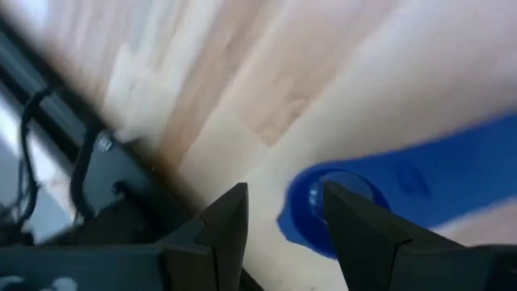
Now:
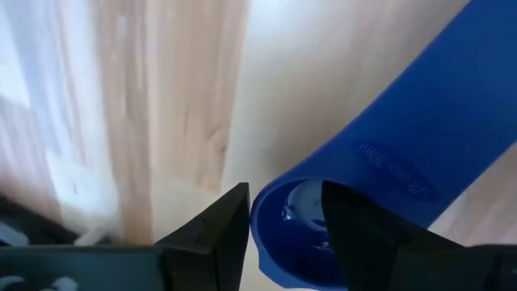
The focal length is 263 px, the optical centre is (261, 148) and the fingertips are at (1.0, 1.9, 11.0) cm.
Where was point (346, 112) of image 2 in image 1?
[417, 132]
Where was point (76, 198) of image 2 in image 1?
[128, 94]
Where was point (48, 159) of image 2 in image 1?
[119, 51]
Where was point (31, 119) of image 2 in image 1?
[124, 8]
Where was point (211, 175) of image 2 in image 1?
[273, 130]
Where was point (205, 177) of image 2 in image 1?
[267, 130]
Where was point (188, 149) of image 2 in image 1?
[265, 101]
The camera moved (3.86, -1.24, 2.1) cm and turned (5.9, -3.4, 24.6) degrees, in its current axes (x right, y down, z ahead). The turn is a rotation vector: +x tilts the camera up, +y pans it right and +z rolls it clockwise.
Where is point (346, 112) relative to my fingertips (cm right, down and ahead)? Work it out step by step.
Same point in image 1: (417, 132)
Lens distortion: small
Corrected for the turn = (417, 132) rotated by (-5.9, 3.4, -24.6) degrees = (420, 90)
Parallax in x = 420 − 346 = 74 px
Pixels from centre = 420 − 261 = 159 px
Depth = (focal length × move right − pixels from centre × move ahead) / parallax = (263 × 3.86 − 159 × 2.1) / 74 = (1015.18 − 333.9) / 74 = 681.28 / 74 = 9.2 cm
Right of the camera = (x − centre x) × depth / focal length = (346 − 261) × 9.2 / 263 = 3.0 cm
Down from the camera = (y − centre y) × depth / focal length = (112 − 148) × 9.2 / 263 = -1.3 cm
Offset = (right, down, depth) − fingertips = (3.0, -1.3, 9.2) − (1.0, 1.9, 11.0) = (2.0, -3.2, -1.8) cm
Would closing now pinch that exact spot? no
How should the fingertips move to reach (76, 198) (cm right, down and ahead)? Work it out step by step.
Same point in image 1: (128, 94)
Lens distortion: small
Corrected for the turn = (128, 94) rotated by (-5.9, 3.4, -24.6) degrees = (143, 177)
Parallax in x = 143 − 76 = 67 px
Pixels from centre = 143 − 261 = -118 px
Depth = (focal length × move right − pixels from centre × move ahead) / parallax = (263 × 3.86 − (-118) × 2.1) / 67 = (1015.18 − (-247.8)) / 67 = 1262.98 / 67 = 18.9 cm
Right of the camera ≈ -13.5 cm
Down from the camera ≈ 3.7 cm
Offset = (right, down, depth) − fingertips = (-13.5, 3.7, 18.9) − (1.0, 1.9, 11.0) = (-14.5, 1.8, 7.9) cm
Would closing now pinch that exact spot? no
